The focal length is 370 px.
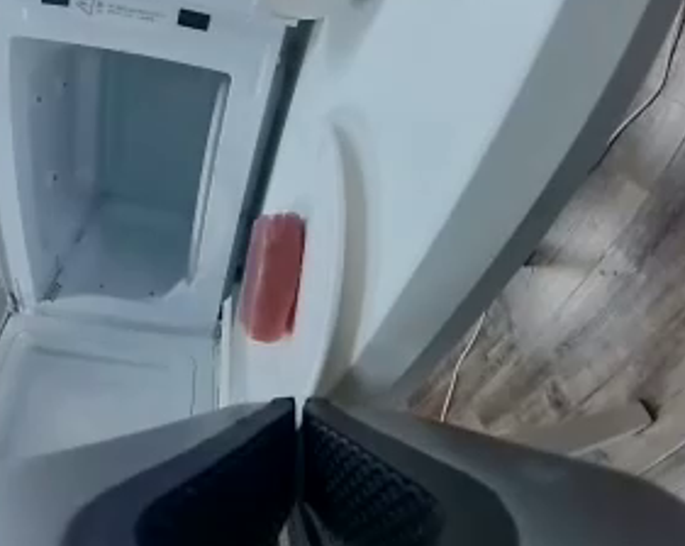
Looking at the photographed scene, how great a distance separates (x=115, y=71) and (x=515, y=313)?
1.019 metres

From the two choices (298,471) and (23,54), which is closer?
(298,471)

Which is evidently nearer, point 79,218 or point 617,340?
point 79,218

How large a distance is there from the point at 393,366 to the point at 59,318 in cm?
38.1

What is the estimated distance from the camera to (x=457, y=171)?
0.249 feet

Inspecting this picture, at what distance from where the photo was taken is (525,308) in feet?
3.027

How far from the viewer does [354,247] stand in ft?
0.415

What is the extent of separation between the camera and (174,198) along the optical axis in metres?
0.544

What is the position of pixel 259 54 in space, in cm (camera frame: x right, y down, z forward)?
(-5.7, -15.6, 23.0)

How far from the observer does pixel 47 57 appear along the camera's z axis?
23.7 centimetres

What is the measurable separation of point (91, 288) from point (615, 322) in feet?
3.101

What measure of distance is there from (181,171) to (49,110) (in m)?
0.230

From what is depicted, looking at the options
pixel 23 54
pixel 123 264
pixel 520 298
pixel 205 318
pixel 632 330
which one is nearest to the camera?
pixel 23 54

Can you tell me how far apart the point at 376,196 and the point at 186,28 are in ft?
0.657

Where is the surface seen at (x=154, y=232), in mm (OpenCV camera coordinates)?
(-283, -57, 509)

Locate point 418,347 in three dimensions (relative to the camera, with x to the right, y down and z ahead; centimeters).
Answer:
(2.3, 2.3, 11.4)

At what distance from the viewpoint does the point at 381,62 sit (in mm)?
127

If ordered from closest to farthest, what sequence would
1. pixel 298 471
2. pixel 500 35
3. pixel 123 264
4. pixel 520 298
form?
1. pixel 500 35
2. pixel 298 471
3. pixel 123 264
4. pixel 520 298

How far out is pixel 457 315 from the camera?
10.3 centimetres

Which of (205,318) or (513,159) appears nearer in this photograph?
(513,159)

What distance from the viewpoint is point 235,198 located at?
301mm

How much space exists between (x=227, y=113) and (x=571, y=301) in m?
0.856

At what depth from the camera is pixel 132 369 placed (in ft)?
1.123
